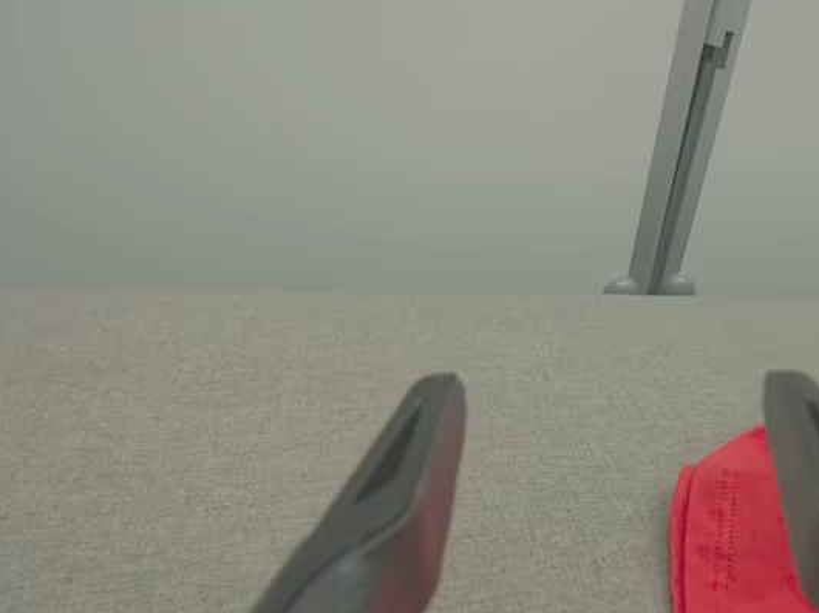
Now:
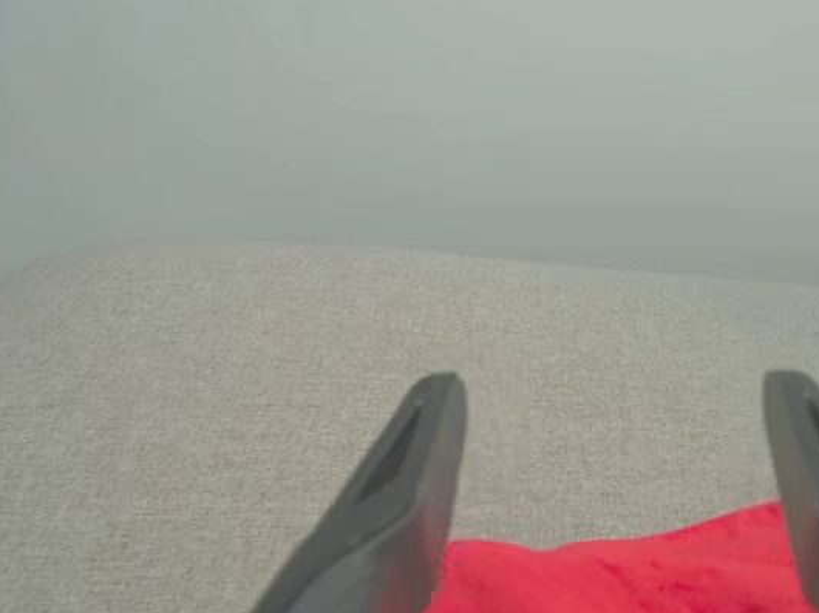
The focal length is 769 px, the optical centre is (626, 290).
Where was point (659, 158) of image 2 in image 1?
[391, 205]
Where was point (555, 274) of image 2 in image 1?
[231, 302]
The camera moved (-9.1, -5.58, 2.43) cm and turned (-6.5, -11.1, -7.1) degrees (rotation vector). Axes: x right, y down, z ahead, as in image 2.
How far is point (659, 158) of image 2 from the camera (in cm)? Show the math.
Match in image 1: (391, 205)
Lens distortion: small
Corrected for the turn = (391, 205) rotated by (6.5, 11.1, 7.1) degrees = (561, 101)
Shift in x = 561 - 659 = -98 px
Pixels from centre = 561 - 626 = -65 px
Depth = (focal length * move right - pixels from centre * move ahead) / shift = (769 * (-9.1) - (-65) * 2.43) / (-98) = (-6997.9 - (-157.95)) / (-98) = -6839.95 / (-98) = 69.8 cm
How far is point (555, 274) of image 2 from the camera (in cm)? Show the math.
Match in image 1: (231, 302)
Lens distortion: small
Corrected for the turn = (231, 302) rotated by (6.5, 11.1, 7.1) degrees = (408, 180)
Shift in x = 408 - 555 = -147 px
Pixels from centre = 408 - 626 = -218 px
Depth = (focal length * move right - pixels from centre * move ahead) / shift = (769 * (-9.1) - (-218) * 2.43) / (-147) = (-6997.9 - (-529.74)) / (-147) = -6468.16 / (-147) = 44.0 cm
